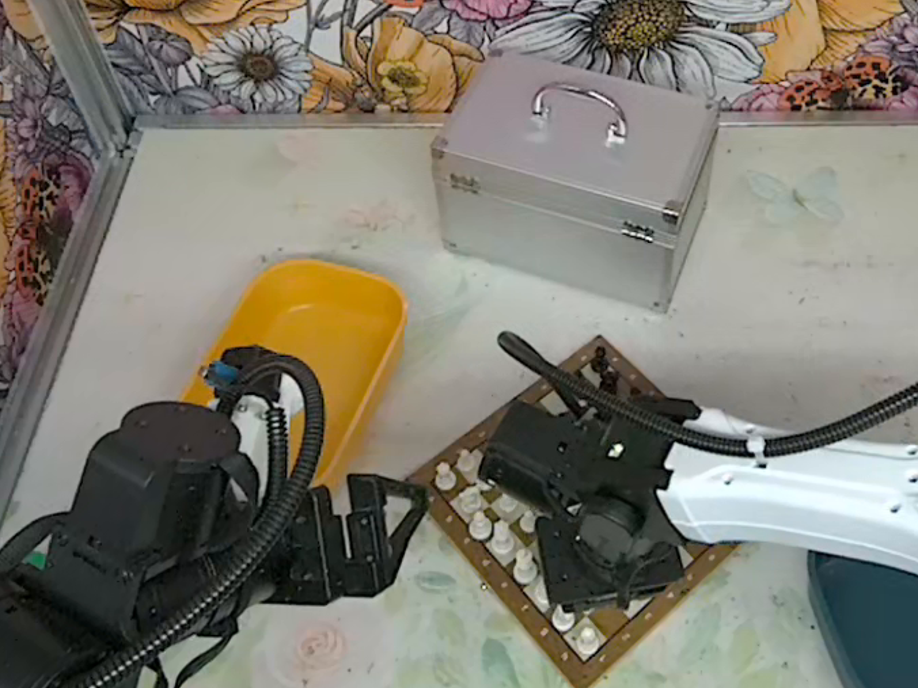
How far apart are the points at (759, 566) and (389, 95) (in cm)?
70.4
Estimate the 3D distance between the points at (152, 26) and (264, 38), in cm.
12.5
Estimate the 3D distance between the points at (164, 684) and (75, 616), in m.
0.089
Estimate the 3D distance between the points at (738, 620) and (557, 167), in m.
0.434
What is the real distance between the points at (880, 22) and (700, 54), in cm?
21.0
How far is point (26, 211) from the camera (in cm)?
109.4
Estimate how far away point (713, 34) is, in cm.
119.8
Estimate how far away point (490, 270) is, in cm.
109.9
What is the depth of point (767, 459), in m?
0.561
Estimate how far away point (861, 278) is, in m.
1.107
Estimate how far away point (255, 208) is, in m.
1.165
